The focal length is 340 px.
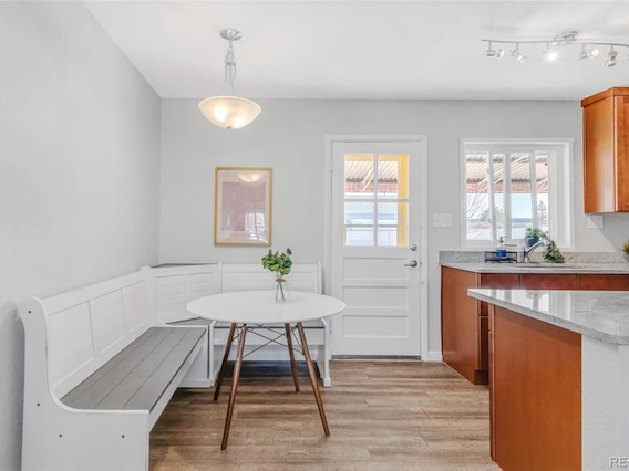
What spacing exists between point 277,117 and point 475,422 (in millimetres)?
2838

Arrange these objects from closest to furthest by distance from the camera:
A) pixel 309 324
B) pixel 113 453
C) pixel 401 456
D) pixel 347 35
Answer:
1. pixel 113 453
2. pixel 401 456
3. pixel 347 35
4. pixel 309 324

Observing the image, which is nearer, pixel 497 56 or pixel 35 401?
pixel 35 401

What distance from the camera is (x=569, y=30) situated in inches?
80.1

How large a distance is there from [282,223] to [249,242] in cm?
35

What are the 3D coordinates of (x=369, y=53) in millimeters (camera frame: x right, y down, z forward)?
(383, -1265, 2364)

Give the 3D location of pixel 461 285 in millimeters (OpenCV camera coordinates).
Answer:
(1210, 414, 2774)

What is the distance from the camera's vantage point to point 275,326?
288 cm

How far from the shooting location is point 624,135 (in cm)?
277

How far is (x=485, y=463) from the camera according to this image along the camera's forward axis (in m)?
1.68

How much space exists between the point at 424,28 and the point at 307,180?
1540 millimetres

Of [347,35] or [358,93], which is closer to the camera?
[347,35]

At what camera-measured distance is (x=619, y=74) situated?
260 centimetres

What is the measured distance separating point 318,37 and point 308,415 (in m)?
2.39

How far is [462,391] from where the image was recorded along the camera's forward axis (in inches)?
96.9

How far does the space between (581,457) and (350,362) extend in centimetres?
215

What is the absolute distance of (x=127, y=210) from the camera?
2.52m

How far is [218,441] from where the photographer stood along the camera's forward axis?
188 centimetres

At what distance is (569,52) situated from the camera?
2.31 metres

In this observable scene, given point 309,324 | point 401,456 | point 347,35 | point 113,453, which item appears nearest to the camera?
point 113,453

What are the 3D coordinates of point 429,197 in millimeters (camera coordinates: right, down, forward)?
(1072, -357, 3154)

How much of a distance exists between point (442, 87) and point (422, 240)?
1.34 metres

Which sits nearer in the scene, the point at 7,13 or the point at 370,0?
the point at 7,13
